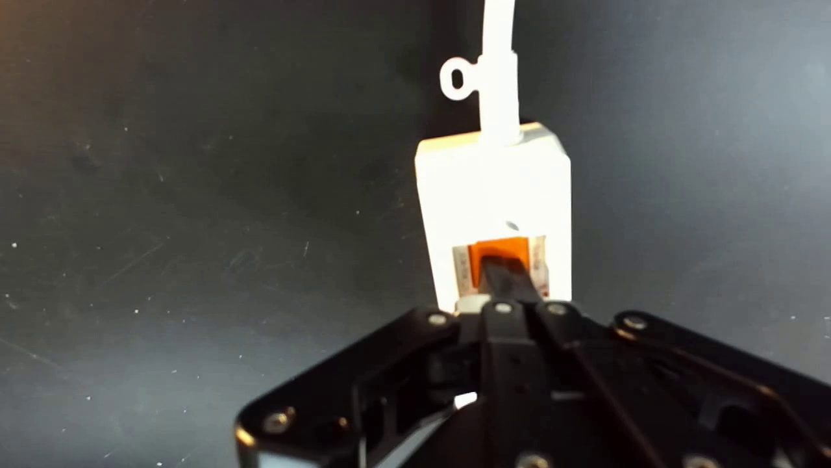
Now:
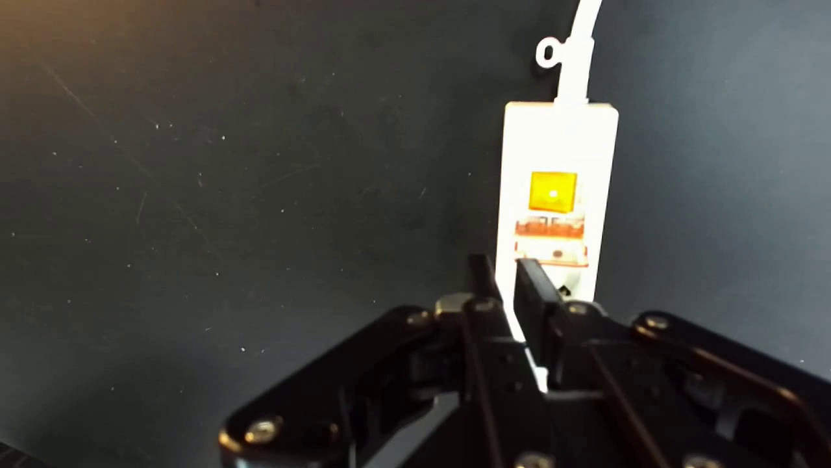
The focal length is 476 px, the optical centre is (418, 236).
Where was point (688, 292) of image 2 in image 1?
[655, 279]
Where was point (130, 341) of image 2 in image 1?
out of view
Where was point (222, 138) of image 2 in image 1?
[13, 245]
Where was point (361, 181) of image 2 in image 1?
[223, 253]
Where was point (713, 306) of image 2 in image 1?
[686, 287]
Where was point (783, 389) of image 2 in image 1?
on the gripper
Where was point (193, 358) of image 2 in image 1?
out of view
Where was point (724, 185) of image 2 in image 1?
[675, 152]
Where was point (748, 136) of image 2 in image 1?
[696, 85]
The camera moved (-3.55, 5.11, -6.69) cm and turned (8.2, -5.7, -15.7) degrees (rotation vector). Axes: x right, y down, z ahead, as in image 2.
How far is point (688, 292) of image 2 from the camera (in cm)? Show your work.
In image 1: (655, 279)
Lens distortion: small
With the camera's turn undone = (655, 279) rotated by (-8.2, 5.7, 15.7) degrees = (694, 429)
Parallax in y = 429 - 292 = 137 px
Pixels from centre = 429 - 236 = 193 px
Depth = (focal length · move down - pixels from centre · move ahead) / parallax = (476 · 5.11 - 193 · (-6.69)) / 137 = (2432.36 - (-1291.17)) / 137 = 3723.53 / 137 = 27.2 cm
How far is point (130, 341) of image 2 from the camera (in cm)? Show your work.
In image 1: out of view, so can't triangulate
Depth by eye ≈ 37.2 cm
